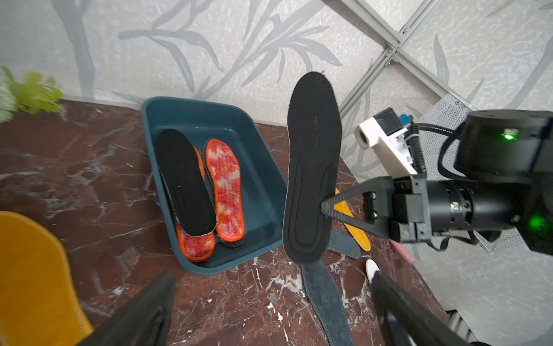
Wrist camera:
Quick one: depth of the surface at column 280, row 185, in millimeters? Approx. 447 mm.
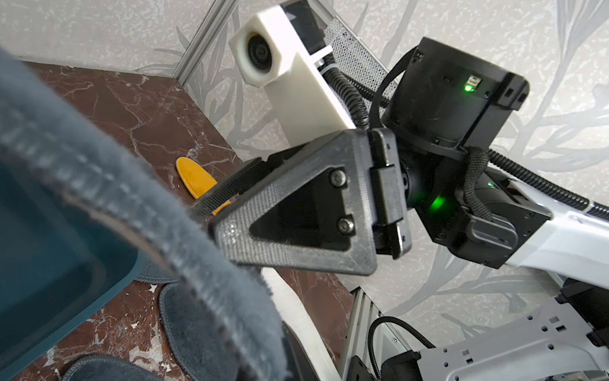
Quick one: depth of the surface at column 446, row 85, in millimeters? Approx. 196 mm.
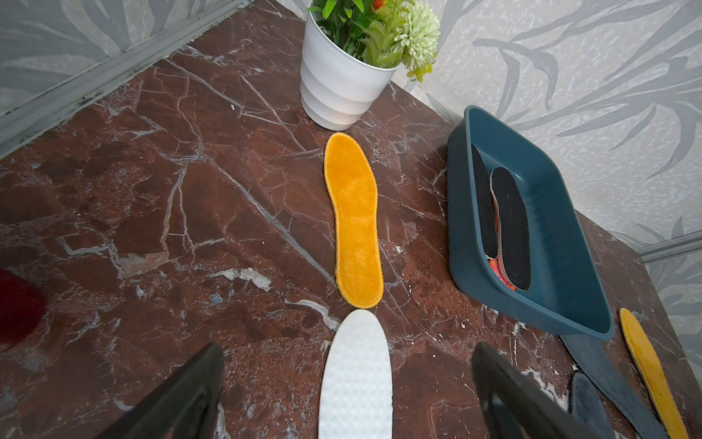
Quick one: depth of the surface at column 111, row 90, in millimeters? Approx. 263 mm.
